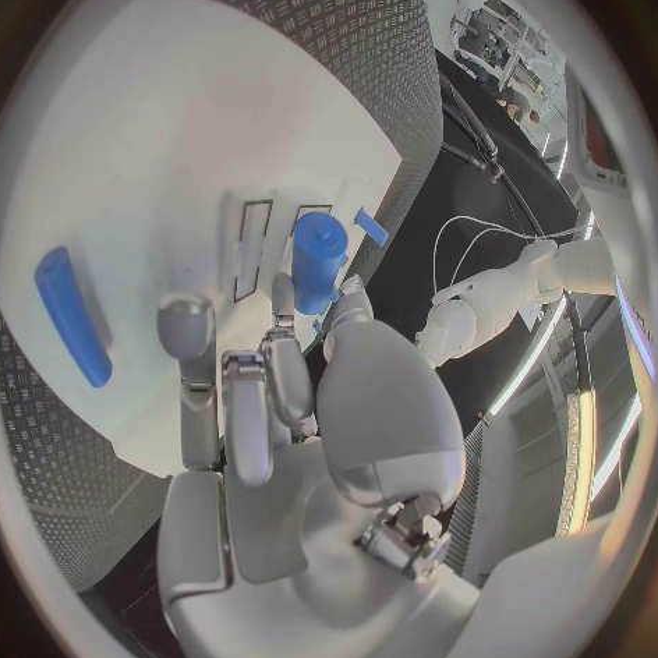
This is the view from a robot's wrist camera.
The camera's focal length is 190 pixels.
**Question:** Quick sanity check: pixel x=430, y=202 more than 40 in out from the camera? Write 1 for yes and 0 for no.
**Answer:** 0

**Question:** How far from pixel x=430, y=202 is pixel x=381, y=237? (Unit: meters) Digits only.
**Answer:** 0.528

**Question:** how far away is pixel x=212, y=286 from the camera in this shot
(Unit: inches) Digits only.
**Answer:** 3.9

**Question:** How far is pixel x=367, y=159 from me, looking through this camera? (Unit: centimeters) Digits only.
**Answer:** 16.0

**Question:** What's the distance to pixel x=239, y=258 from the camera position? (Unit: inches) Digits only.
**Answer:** 3.7

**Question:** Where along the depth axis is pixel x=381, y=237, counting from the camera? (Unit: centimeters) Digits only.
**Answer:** 20.3

